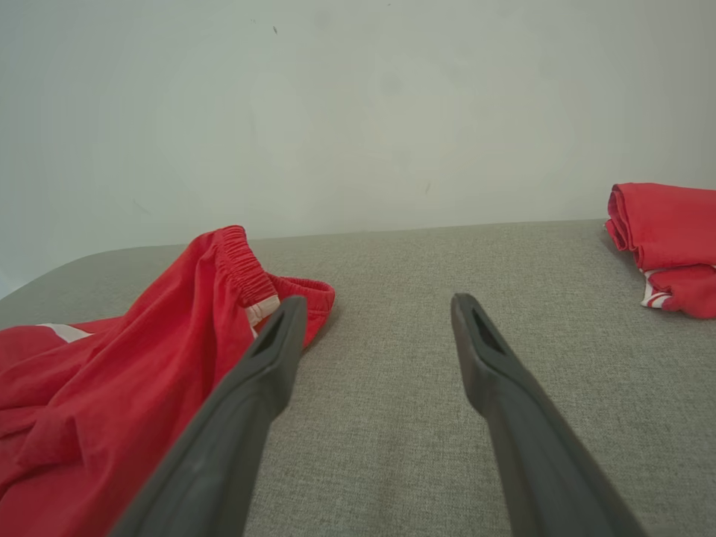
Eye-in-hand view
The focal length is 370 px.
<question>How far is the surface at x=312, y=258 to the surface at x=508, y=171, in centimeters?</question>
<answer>~30.2 centimeters.</answer>
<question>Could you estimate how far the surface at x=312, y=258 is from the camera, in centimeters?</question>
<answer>~38.9 centimeters.</answer>
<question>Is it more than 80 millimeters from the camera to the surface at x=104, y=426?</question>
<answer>Yep.</answer>
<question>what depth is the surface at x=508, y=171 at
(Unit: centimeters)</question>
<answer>~49.6 centimeters.</answer>
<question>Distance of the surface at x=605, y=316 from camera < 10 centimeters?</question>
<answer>Nope.</answer>
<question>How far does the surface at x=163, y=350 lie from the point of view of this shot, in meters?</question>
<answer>~0.216 meters.</answer>
